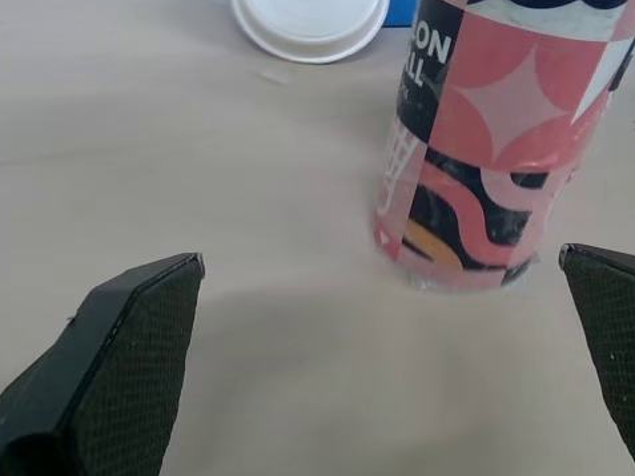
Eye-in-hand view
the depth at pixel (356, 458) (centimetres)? Maybe 12.4 cm.
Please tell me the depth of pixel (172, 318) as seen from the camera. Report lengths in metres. It's roughly 0.089 m from the lens.
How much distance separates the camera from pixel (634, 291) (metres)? Close to 0.075 m.
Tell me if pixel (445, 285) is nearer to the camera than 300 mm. yes
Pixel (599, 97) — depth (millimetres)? It's roughly 140 mm from the lens.
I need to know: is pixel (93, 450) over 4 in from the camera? no
